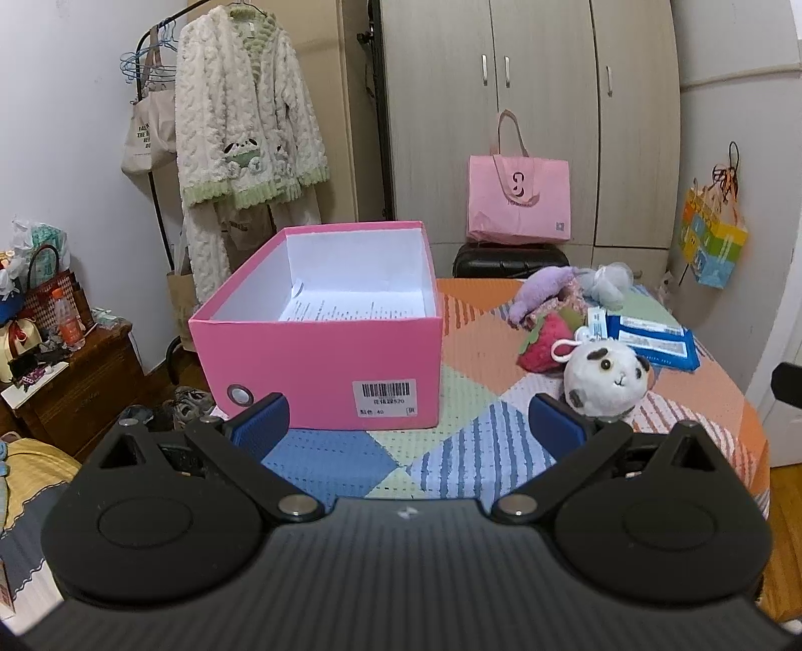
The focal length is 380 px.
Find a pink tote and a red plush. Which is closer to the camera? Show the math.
Pink tote: at (519, 197), depth ≈ 103.8 cm
Red plush: at (536, 360), depth ≈ 35.9 cm
Depths: 35.9 < 103.8
Answer: red plush
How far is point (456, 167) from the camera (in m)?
1.127
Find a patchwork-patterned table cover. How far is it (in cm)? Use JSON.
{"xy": [482, 450], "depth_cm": 28.3}
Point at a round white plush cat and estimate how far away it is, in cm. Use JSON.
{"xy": [605, 376], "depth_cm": 26.6}
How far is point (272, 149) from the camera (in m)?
1.009
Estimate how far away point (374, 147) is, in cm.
136.9
